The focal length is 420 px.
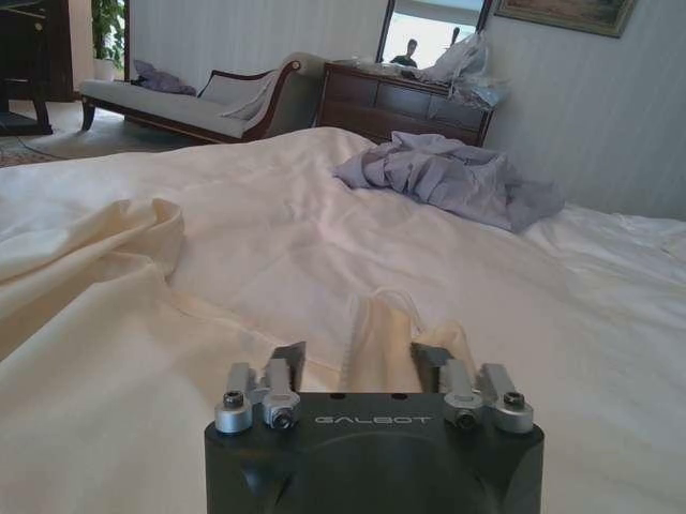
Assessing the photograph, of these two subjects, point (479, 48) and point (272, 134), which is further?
point (272, 134)

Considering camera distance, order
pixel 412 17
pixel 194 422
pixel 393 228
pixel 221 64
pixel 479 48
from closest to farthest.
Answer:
pixel 194 422 → pixel 393 228 → pixel 479 48 → pixel 412 17 → pixel 221 64

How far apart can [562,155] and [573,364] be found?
3.018m

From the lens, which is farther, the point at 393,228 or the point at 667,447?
the point at 393,228

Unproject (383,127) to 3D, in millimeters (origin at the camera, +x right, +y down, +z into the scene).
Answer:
(305, -888, 2826)

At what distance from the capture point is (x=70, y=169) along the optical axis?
23.20 inches

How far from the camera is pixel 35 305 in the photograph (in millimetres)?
298

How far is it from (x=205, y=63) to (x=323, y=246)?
12.095 ft

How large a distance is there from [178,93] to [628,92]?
340.2cm

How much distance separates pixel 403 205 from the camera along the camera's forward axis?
809mm

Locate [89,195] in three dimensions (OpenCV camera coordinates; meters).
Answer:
(-0.317, -0.082, 0.533)

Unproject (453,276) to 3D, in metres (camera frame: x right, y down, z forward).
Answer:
(0.145, 0.021, 0.526)

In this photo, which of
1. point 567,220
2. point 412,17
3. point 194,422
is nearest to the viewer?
point 194,422

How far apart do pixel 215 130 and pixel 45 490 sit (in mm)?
3037

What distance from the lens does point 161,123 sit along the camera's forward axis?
3.090 metres

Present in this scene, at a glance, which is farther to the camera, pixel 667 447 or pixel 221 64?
pixel 221 64

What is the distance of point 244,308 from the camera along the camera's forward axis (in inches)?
14.80

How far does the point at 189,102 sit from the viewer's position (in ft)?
10.592

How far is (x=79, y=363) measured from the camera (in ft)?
0.848

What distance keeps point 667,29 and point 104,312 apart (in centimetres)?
344.8

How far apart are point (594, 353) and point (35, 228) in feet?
1.953

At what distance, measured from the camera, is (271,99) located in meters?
2.766

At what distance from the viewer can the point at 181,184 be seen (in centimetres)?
61.9
